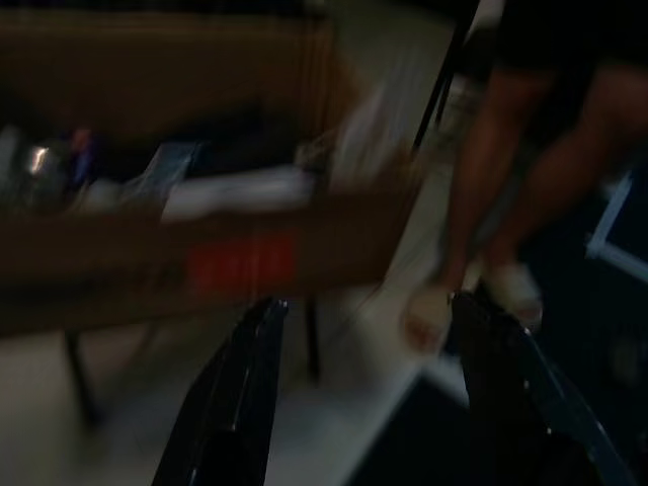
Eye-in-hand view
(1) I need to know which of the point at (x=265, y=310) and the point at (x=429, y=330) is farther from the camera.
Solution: point at (x=429, y=330)
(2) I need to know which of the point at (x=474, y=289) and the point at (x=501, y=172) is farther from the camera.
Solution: point at (x=474, y=289)
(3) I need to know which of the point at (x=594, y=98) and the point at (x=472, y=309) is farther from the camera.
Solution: point at (x=594, y=98)
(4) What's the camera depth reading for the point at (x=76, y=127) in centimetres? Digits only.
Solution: 57.1
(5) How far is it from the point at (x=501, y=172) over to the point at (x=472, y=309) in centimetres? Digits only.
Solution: 92.1
